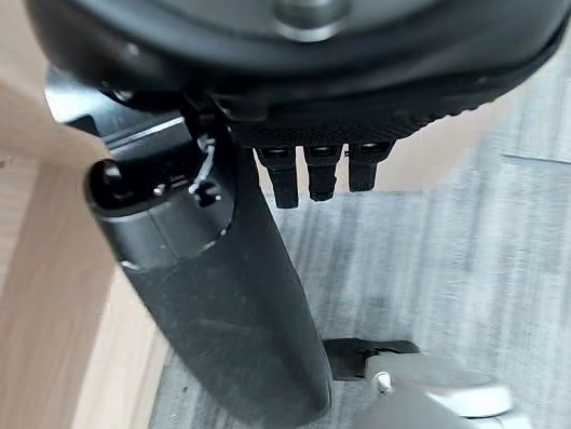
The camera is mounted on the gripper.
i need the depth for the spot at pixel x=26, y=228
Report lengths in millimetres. Somewhere near 567 millimetres.
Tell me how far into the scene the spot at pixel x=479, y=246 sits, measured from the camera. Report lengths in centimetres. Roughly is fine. Estimated at 59 centimetres.
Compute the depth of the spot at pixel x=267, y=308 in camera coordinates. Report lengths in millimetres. 106 millimetres from the camera.
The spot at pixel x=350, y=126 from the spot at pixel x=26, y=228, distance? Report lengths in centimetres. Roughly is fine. Somewhere around 68 centimetres.
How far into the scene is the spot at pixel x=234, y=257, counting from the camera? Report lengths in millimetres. 91 millimetres.
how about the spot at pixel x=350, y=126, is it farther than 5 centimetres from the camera yes
